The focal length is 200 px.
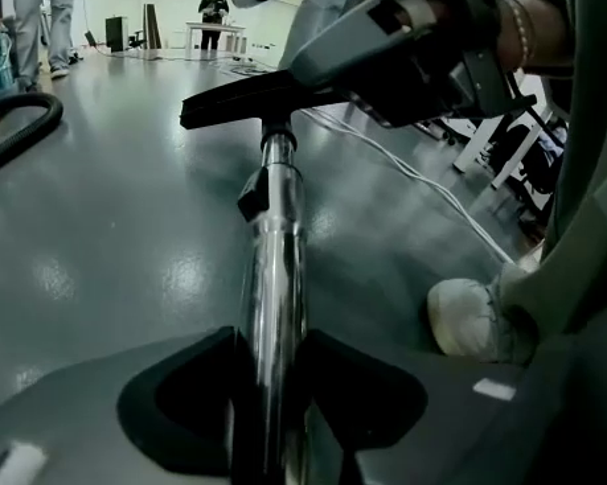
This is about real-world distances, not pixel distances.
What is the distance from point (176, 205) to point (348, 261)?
0.20m

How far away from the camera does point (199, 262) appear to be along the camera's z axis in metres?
0.16

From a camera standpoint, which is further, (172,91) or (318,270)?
(172,91)

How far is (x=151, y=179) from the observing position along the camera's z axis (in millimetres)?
195

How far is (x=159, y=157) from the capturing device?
0.732ft

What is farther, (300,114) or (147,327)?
(300,114)

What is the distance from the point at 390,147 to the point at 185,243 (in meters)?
0.62

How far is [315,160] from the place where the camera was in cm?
33.9

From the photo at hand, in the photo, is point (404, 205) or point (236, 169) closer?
point (236, 169)

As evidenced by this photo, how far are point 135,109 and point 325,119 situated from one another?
506mm

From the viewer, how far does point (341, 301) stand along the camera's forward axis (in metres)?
0.18

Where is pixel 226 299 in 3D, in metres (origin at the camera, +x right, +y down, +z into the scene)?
(-0.060, 0.047, 0.149)

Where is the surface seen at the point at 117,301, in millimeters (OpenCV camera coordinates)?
(-142, 49, 111)

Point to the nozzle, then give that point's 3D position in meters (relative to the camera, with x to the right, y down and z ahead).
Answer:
(243,99), at (-0.068, -0.177, 0.204)

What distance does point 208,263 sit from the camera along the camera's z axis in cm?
16.2

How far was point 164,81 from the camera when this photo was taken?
1.598 feet

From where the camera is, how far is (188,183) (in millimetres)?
212

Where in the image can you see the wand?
(278, 255)
